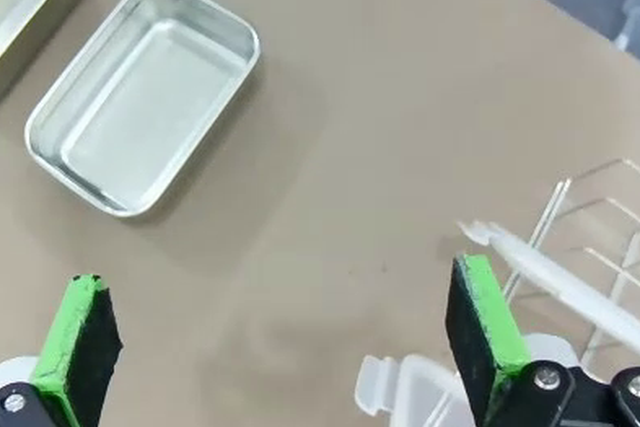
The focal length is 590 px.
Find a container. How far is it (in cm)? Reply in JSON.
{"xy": [124, 118], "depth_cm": 50.2}
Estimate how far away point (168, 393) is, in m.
0.429
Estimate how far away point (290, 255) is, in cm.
46.0
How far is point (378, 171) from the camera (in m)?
0.478
